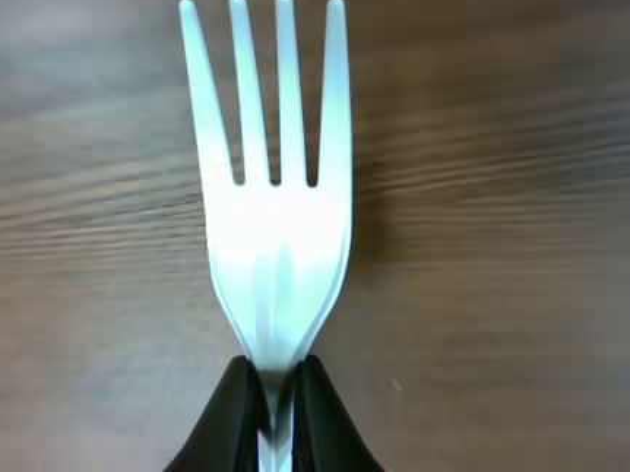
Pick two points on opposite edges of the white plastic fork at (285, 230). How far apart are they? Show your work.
Physical size: about 3.5 cm
Edges: (208, 237), (352, 224)
Size in the image = sqrt((352 - 208)^2 + (237 - 224)^2) = 145 px
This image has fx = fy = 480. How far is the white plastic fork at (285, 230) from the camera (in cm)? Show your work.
Depth = focal length * physical size / size in the image = 480 * 3.5 / 145 = 11.6 cm
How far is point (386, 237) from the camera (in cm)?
11.5
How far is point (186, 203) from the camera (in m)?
0.116
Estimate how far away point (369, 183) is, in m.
0.111
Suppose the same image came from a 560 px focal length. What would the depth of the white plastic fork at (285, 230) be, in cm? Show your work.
Depth = focal length * physical size / size in the image = 560 * 3.5 / 145 = 13.5 cm
